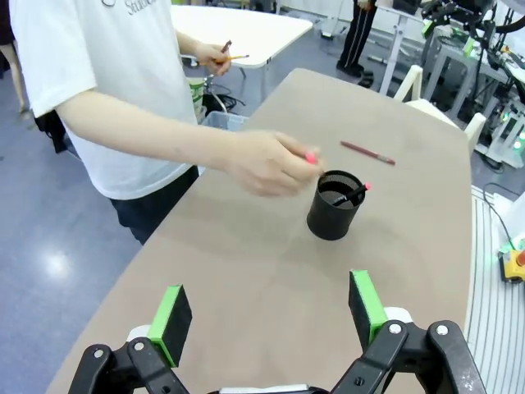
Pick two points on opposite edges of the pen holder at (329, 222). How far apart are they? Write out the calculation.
Physical span ≈ 12.4 cm
Edges: (318, 236), (349, 174)
Apparent span = sqrt((349 - 318)^2 + (236 - 174)^2) = 69 px
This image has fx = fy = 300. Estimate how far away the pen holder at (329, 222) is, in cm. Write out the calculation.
Distance from the camera = focal length * physical span / apparent span = 300 * 12.4 / 69 = 53.9 cm
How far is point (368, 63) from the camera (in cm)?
294.8
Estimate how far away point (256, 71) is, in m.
2.727
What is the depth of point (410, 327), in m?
0.096
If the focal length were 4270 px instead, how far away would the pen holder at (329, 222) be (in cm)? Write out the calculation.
Distance from the camera = focal length * physical span / apparent span = 4270 * 12.4 / 69 = 767.4 cm
